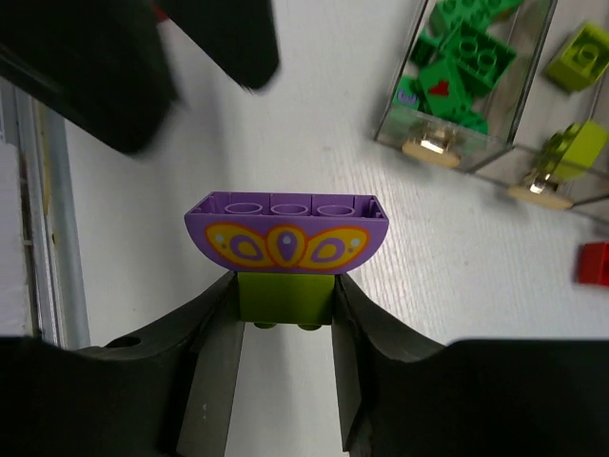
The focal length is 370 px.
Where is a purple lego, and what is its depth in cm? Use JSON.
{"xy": [245, 230], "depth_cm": 11.4}
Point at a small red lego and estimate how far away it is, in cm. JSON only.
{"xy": [593, 268], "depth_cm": 26.6}
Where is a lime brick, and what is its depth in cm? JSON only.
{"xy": [580, 64], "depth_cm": 27.6}
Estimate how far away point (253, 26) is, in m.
0.118
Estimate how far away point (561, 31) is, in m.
0.299
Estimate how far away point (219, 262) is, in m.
0.120
